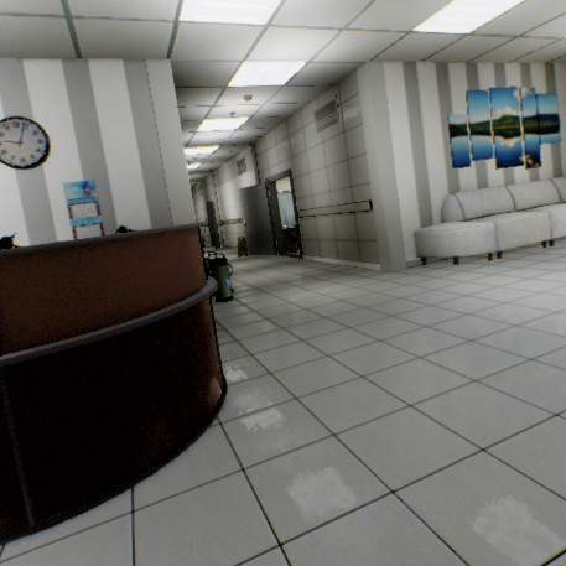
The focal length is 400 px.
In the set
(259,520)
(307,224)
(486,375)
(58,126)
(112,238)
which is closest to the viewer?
(259,520)

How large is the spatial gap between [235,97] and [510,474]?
6650 mm

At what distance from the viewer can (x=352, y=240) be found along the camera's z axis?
734 cm

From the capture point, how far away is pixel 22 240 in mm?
4524

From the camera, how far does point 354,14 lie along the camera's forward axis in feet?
13.8

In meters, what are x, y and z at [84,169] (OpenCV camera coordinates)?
(-2.36, -1.38, 4.65)

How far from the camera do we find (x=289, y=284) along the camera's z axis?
21.7 ft

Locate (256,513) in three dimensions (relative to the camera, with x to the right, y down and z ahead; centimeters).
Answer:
(-10, 93, 171)

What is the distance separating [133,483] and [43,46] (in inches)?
175

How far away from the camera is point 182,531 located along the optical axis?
1676mm

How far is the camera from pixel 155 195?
4.97 meters

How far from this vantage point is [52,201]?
4575 millimetres

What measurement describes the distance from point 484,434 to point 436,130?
5.77 m

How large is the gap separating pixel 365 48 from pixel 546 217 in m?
3.99

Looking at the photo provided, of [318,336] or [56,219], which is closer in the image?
[318,336]

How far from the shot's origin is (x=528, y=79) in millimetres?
7060

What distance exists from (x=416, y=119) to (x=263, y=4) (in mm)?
3475

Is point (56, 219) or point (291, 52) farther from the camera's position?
point (291, 52)

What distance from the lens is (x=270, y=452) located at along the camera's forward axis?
6.89 ft

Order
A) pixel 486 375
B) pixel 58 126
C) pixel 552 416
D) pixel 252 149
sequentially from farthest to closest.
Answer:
pixel 252 149, pixel 58 126, pixel 486 375, pixel 552 416

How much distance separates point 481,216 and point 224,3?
518 cm

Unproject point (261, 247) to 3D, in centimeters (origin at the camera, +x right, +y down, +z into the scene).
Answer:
(-61, -111, 1160)

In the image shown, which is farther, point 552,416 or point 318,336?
point 318,336
